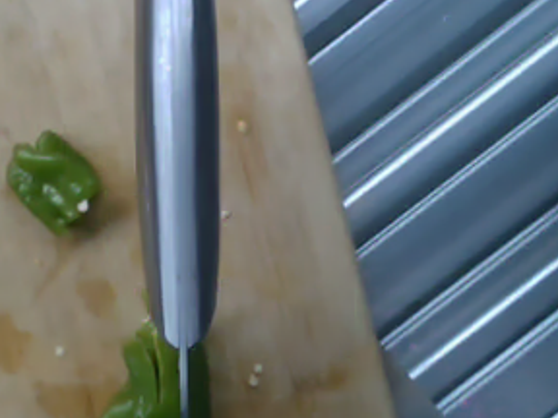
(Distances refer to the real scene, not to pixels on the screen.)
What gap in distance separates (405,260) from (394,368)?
0.048 m

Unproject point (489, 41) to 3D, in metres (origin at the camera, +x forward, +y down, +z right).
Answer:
(0.377, -0.070, 0.088)

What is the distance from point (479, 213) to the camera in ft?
1.266

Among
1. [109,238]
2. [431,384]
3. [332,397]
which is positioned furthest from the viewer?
[431,384]

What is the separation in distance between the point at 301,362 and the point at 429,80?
0.424 feet

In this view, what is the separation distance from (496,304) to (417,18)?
129 millimetres

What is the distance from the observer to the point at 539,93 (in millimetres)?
384

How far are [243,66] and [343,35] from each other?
0.050 m

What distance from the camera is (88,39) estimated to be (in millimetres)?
326

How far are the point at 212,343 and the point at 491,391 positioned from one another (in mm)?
132

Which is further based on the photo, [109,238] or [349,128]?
[349,128]

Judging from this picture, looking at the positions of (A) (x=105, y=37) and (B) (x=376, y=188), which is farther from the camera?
(B) (x=376, y=188)

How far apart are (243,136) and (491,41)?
0.381 feet

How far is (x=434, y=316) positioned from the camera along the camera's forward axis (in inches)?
15.27

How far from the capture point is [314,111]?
1.139ft

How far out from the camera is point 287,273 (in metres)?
0.353

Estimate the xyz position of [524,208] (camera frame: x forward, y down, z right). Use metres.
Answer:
(0.390, 0.000, 0.105)

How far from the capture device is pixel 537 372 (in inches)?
15.80

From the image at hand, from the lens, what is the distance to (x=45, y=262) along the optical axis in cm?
33.3

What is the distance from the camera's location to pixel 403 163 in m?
0.376

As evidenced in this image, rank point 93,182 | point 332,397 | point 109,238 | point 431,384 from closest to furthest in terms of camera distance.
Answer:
point 93,182, point 109,238, point 332,397, point 431,384

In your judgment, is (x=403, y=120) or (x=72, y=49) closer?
(x=72, y=49)

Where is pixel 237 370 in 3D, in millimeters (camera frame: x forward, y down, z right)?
(354, 65, -17)
